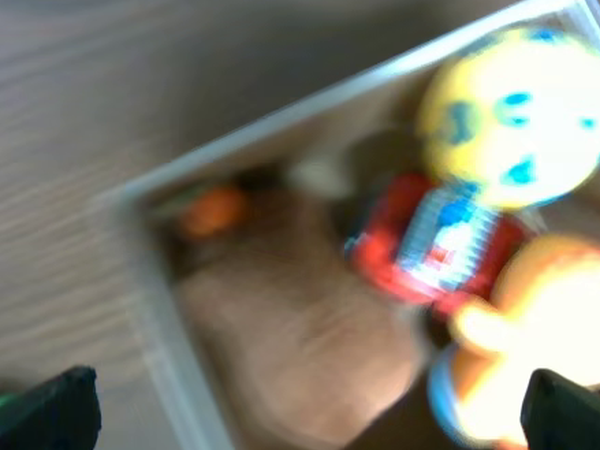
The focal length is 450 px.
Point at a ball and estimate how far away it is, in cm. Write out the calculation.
Position in the image: (521, 116)
Edge pixels: (479, 199), (562, 32)
Apparent span = √((562 − 479)² + (199 − 32)²) = 186 px
True span ≈ 6.4 cm
Distance = focal length × true span ÷ apparent span = 450 × 6.4 ÷ 186 = 15.5 cm
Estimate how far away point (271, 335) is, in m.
0.158
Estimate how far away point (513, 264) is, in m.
0.172
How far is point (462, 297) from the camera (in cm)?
18.0
